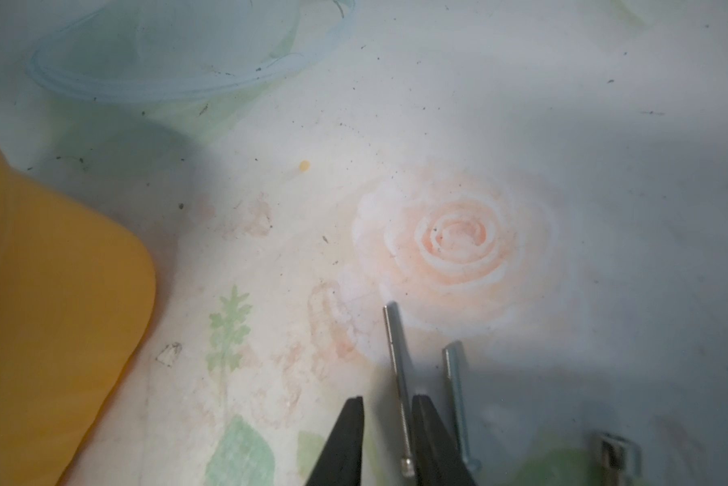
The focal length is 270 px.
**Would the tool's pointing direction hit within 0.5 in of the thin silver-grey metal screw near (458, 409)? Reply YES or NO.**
NO

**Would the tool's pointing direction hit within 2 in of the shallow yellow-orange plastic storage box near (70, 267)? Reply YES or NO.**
NO

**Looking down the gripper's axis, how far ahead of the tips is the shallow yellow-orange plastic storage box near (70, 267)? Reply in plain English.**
Close to 0.8 in.

